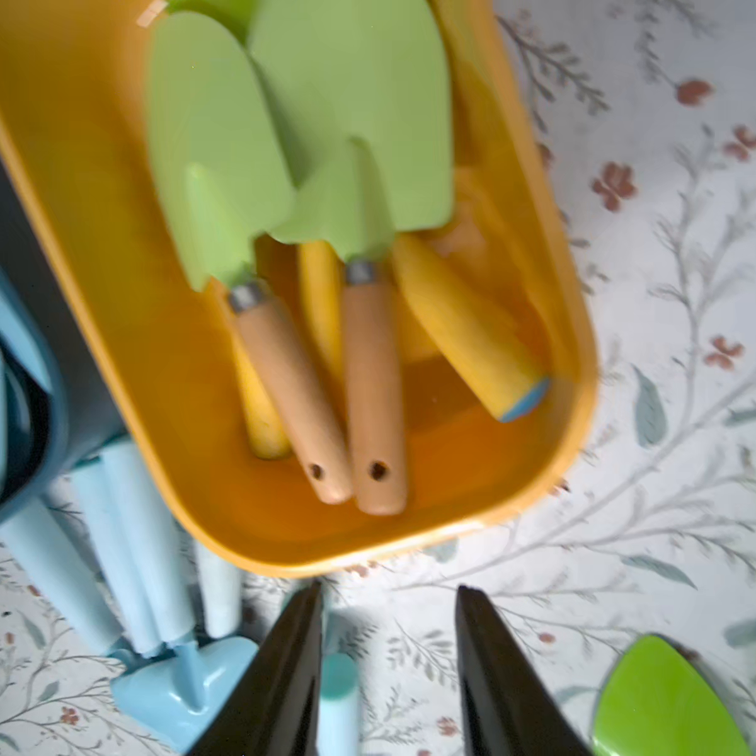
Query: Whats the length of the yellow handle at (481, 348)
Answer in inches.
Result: 3.1 inches
